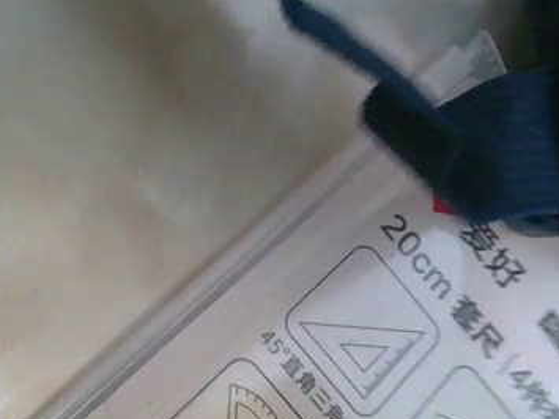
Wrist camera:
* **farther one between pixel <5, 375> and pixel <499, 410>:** Pixel <499, 410>
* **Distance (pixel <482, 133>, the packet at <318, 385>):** 2 inches
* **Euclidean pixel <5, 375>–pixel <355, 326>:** 3 inches
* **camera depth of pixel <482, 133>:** 4 inches
